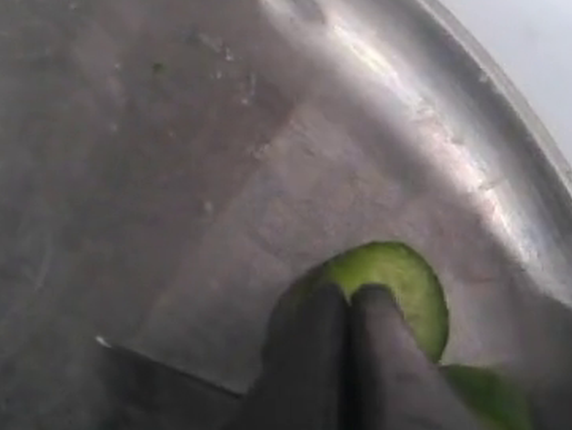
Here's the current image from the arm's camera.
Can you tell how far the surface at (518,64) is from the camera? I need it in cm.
17.8 centimeters
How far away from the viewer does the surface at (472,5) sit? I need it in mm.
176 millimeters
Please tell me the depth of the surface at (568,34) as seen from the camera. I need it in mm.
185 millimeters
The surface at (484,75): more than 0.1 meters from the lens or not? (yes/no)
yes
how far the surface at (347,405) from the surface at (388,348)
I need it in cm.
0.8 centimeters
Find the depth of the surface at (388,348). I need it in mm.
96 millimeters
